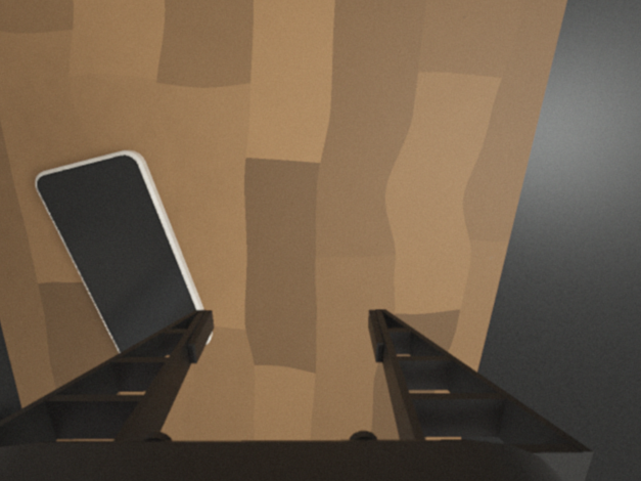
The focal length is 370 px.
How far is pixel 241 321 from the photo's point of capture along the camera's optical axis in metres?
0.271

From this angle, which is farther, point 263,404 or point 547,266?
point 263,404

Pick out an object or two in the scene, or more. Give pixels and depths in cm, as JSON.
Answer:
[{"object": "phone", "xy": [121, 244], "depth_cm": 24.0}]

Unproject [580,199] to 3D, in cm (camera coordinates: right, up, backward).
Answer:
(17.2, 2.7, -24.7)

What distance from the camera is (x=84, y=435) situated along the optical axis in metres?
0.087

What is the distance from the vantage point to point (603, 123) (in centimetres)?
23.1

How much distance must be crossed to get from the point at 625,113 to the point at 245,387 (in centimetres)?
31.8

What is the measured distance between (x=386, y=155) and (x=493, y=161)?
6.8 cm

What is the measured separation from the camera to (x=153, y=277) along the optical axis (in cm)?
24.9

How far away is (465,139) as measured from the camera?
0.761 feet

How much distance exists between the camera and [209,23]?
20.7 centimetres

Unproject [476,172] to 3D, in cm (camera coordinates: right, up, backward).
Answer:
(10.0, 4.4, -23.9)

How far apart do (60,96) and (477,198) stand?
10.33 inches

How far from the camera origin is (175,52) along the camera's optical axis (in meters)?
0.212

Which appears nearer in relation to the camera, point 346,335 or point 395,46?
point 395,46

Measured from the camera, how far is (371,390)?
294mm

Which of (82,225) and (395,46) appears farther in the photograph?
(82,225)

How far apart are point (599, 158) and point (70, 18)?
32.6cm
